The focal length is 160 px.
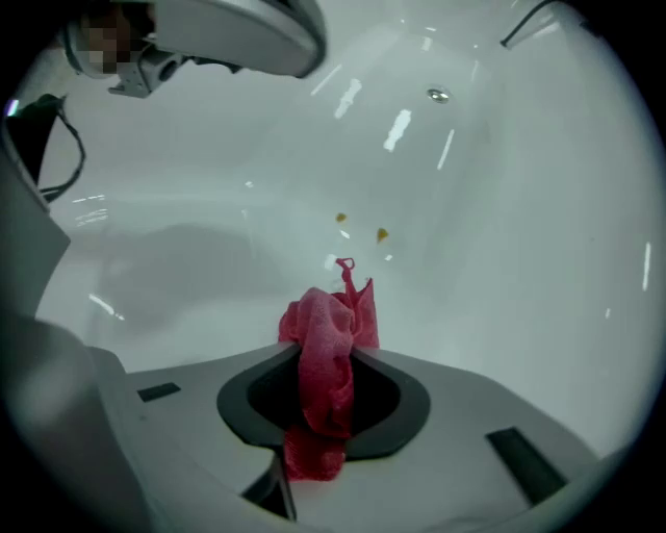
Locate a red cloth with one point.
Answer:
(325, 350)

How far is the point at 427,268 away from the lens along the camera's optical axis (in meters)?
0.236

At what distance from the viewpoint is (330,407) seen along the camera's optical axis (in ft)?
0.248

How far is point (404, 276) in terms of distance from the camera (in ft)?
0.899

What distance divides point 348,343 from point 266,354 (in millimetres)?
49

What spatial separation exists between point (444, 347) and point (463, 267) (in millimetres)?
105

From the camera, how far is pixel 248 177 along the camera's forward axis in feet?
1.003

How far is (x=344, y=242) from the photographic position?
12.54 inches

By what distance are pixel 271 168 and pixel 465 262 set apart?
0.404m

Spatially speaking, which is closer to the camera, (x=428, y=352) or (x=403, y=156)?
(x=428, y=352)

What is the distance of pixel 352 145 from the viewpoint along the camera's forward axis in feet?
0.984

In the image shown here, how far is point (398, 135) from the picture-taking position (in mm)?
284

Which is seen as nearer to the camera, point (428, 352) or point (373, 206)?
point (428, 352)

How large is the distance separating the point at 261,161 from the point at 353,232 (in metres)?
0.265

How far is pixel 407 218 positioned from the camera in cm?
29.7

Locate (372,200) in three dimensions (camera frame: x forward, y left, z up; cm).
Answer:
(31.2, -8.7, 14.0)

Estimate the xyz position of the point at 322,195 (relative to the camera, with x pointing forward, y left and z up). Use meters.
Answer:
(0.318, 0.019, 0.153)
